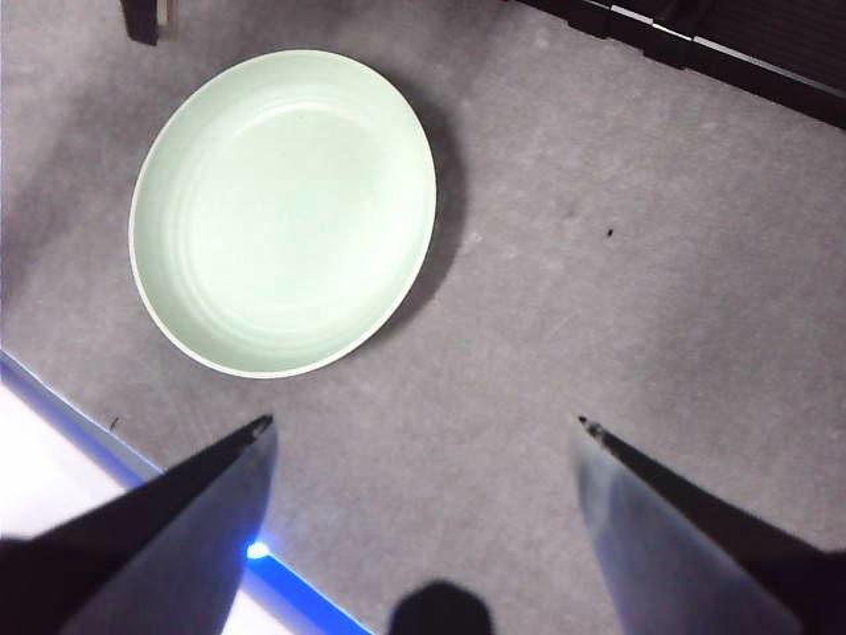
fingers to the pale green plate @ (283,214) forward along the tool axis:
260mm.
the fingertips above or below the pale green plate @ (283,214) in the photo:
Below.
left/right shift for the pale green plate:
Left by 94mm.
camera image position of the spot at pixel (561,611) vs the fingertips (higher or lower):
Lower.
